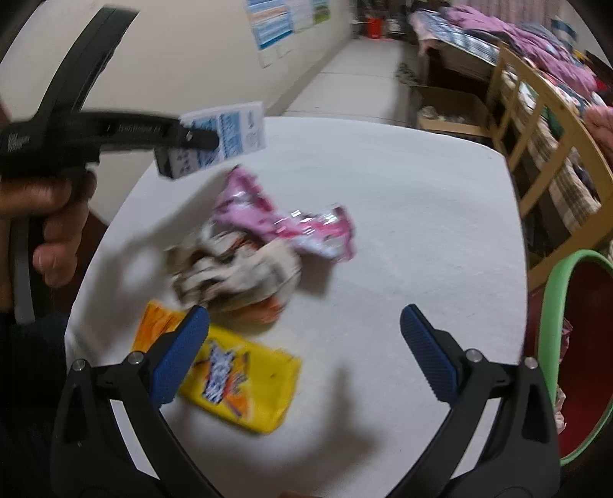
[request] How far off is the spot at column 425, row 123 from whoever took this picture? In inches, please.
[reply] Somewhere near 26.1 in.
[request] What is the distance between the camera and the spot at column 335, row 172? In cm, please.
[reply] 24.5 cm or so.
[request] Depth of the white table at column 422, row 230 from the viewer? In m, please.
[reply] It's about 0.195 m away.
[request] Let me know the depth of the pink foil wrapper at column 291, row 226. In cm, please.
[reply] Approximately 18.3 cm.
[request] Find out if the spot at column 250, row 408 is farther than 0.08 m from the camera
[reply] yes
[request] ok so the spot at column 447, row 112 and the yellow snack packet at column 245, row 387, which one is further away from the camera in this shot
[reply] the spot at column 447, row 112
